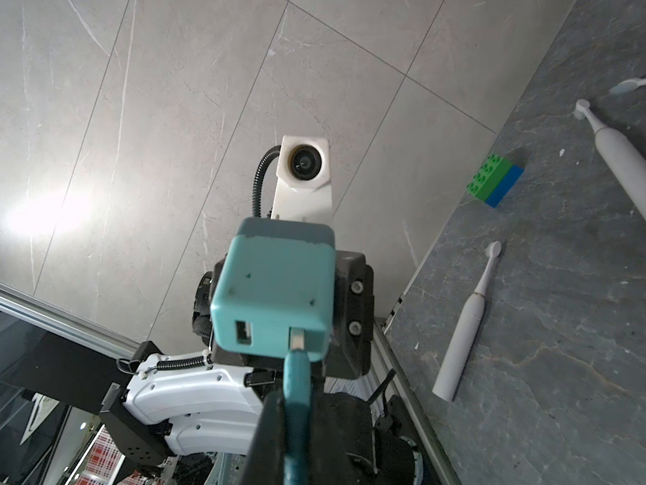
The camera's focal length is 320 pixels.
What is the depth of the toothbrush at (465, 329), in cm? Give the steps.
Physical span ≈ 21.1 cm
Edge pixels: (440, 398), (499, 242)
Span in pixels = √((499 - 440)² + (398 - 242)²) = 167 px
Depth = focal length × physical span / span in pixels = 320 × 21.1 / 167 = 40.4 cm
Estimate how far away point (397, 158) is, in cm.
63.8
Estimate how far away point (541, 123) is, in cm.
47.2
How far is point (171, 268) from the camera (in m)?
0.676
